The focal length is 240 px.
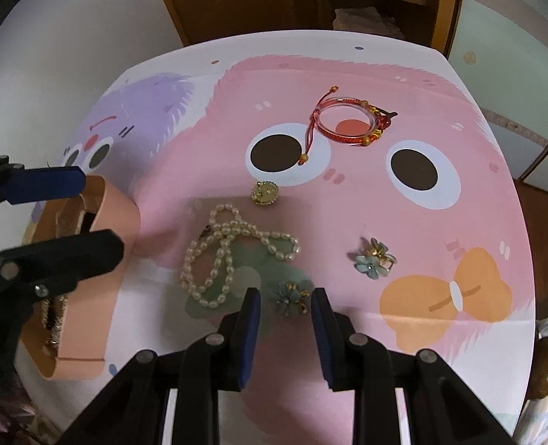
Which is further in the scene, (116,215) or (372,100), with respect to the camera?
(372,100)

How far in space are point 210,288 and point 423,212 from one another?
0.512ft

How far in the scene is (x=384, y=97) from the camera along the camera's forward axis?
201 mm

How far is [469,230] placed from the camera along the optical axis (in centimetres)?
13.1

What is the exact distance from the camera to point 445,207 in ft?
0.466

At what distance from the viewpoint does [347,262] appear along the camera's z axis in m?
0.139

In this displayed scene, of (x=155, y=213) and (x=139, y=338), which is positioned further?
(x=155, y=213)

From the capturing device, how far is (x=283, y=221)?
0.517 feet

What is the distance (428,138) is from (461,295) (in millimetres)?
140

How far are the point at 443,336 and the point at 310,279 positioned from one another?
9.7cm

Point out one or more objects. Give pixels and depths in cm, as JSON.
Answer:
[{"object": "blue flower earring", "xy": [290, 299], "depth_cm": 13.5}]

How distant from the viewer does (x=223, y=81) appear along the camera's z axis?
255mm

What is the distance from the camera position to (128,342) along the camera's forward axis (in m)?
0.136

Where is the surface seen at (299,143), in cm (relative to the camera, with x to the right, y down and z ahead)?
(2.0, -6.5, 18.6)

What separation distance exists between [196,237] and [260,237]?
0.048 m

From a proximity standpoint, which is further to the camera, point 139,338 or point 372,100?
point 372,100

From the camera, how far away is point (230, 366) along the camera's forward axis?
0.068m

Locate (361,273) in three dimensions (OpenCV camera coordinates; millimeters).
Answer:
(53, 31, 134)
